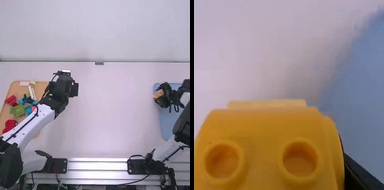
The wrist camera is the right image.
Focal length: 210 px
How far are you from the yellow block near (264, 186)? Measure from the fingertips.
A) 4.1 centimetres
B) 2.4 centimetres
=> A)
